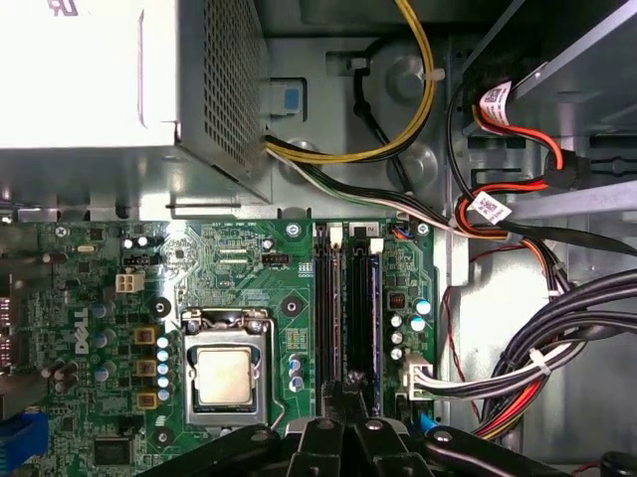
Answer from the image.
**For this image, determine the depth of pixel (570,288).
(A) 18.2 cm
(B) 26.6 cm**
(A) 18.2 cm

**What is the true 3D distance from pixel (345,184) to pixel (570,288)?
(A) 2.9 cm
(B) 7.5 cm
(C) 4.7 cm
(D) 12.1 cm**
(D) 12.1 cm

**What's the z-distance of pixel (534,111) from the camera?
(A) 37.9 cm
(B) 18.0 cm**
(B) 18.0 cm

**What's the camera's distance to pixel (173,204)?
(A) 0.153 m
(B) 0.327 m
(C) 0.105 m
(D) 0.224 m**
(D) 0.224 m

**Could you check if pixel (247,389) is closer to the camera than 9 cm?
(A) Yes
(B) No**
(B) No

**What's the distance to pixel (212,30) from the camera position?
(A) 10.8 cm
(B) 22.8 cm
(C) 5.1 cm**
(A) 10.8 cm

